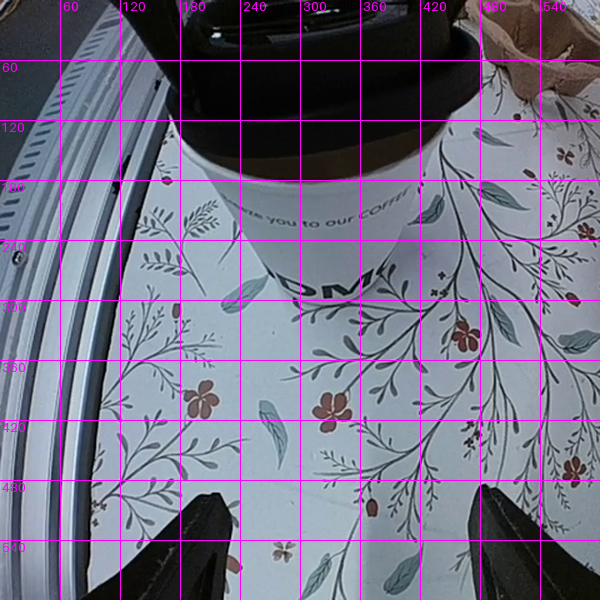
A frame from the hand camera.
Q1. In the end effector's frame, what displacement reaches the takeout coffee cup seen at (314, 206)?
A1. Left 0.3 inches / up 2.4 inches / forward 2.0 inches

